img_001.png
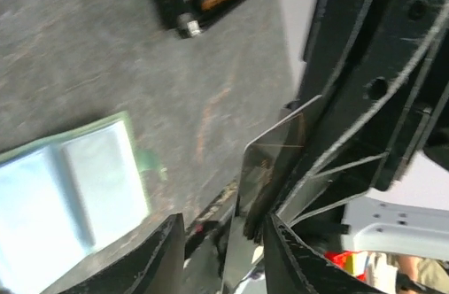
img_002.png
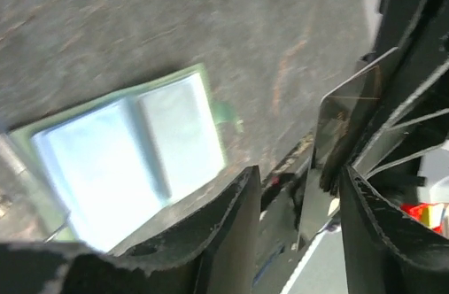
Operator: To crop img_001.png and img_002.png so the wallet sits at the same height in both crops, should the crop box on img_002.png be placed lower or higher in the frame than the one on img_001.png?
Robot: higher
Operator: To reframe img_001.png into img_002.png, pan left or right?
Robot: left
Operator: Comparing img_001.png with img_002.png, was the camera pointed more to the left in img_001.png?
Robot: no
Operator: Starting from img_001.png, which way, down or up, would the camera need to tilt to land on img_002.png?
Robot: down
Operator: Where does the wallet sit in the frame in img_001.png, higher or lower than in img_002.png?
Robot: lower
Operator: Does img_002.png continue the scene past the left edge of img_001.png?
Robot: yes
